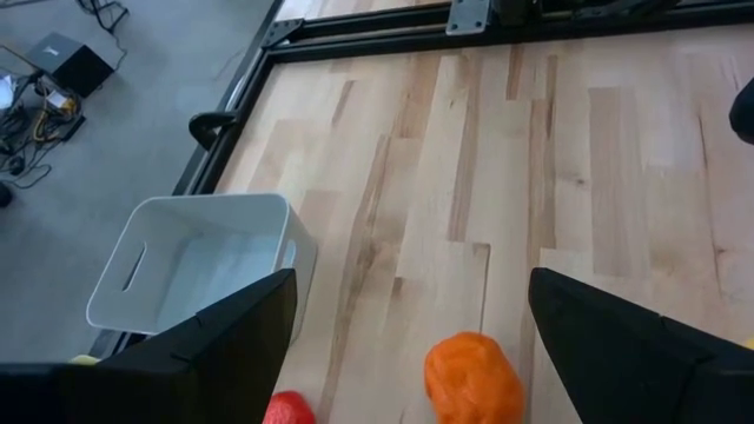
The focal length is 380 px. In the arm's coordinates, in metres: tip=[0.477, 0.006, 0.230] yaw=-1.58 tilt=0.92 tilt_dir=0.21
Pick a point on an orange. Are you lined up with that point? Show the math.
Orange: at (474, 376)
Where the gripper would land if lowered straight down: (469, 374)
Gap right in the image ≈ 0.003 m
Gap up in the image ≈ -0.001 m
Image right, in the arm's axes = (cos(yaw), sin(yaw)) = (cos(-1.58), sin(-1.58)) = (-0.009, -1.000)
Image up, in the arm's axes = (-sin(yaw), cos(yaw)) = (1.000, -0.009)
Move = gap right × image right + gap up × image up = 0.003 × (-0.009, -1.000) + (-0.001) × (1.000, -0.009) = (-0.001, -0.003) m
Target = tip + move = (0.477, 0.006) + (-0.001, -0.003) = (0.476, 0.003) m
Distance to move = √((-0.001)² + (-0.003)²) = 0.003 m
Lined up (within 0.02 m)? 0.003 < 0.02, so yes
